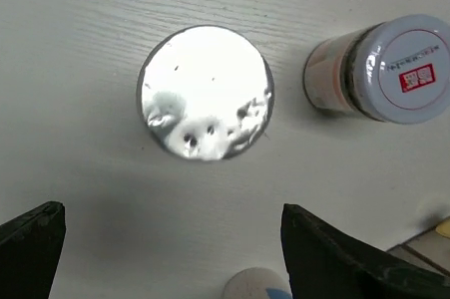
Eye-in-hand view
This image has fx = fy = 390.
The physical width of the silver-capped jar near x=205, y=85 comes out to 2.3 inches.
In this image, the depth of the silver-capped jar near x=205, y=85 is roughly 6.5 inches.
